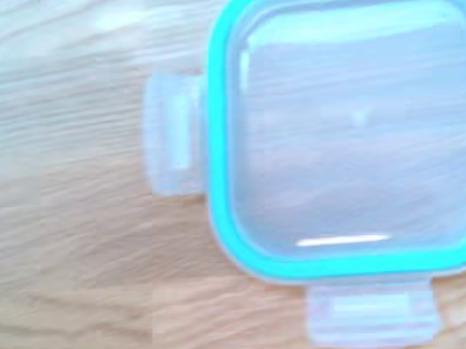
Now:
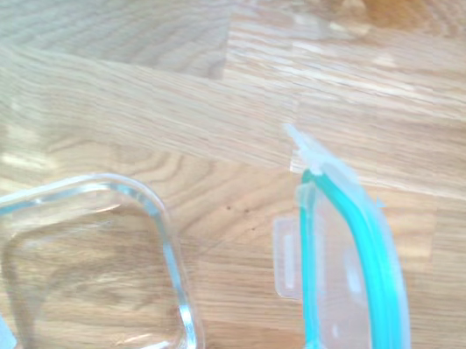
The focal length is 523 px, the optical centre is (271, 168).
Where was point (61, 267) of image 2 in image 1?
out of view
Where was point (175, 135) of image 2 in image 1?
out of view
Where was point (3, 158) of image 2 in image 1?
out of view
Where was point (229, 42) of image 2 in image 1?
out of view
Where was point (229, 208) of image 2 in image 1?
out of view
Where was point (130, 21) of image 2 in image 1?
out of view
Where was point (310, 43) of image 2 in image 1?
out of view
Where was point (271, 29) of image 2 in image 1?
out of view
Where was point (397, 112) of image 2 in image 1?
out of view
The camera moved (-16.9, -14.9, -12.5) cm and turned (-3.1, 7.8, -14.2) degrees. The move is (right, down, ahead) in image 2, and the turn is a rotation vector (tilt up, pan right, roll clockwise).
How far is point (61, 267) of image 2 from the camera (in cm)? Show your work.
Same point in image 1: out of view, so can't triangulate
Estimated depth ≈ 32.8 cm
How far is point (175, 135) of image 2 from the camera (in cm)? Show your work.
Same point in image 1: out of view, so can't triangulate
Estimated depth ≈ 33.3 cm
